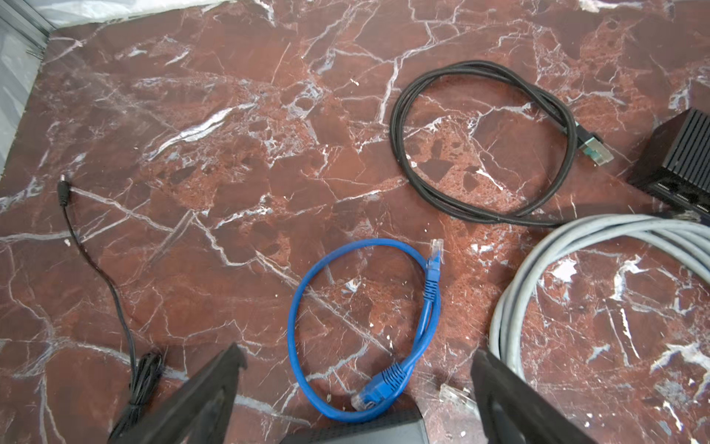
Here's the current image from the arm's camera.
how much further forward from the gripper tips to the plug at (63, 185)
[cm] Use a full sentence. The gripper's remaining advance to be level with the plug at (63, 185) is 18.6 cm.
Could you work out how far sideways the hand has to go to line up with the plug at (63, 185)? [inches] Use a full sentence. The horizontal offset in the image from the tool tip to the plug at (63, 185) is 11.6 in left.
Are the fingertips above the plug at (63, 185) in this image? No.
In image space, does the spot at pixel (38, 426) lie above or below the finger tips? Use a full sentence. In the photo, the spot at pixel (38, 426) is below the finger tips.
